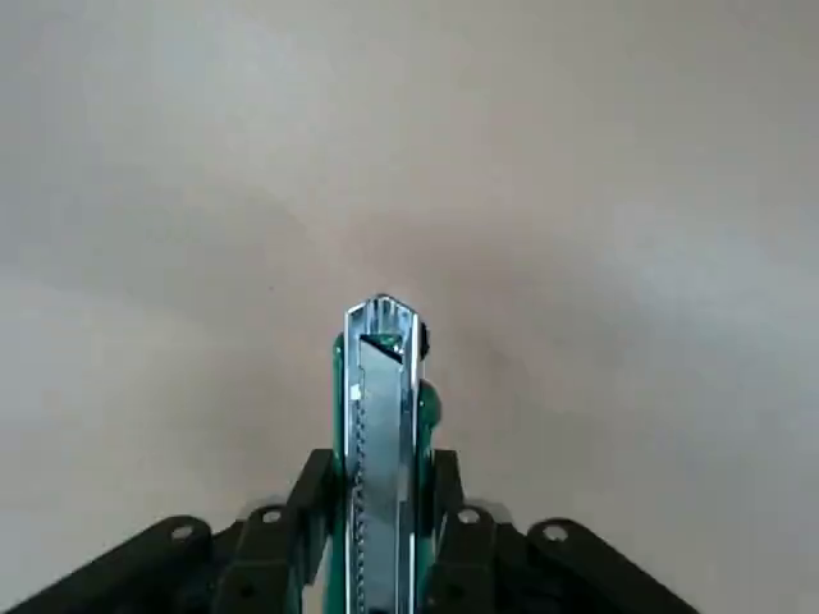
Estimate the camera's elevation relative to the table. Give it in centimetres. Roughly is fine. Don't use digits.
twenty-six centimetres
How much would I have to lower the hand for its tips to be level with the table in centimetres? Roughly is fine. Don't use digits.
twelve centimetres
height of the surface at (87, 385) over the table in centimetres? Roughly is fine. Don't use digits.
zero centimetres
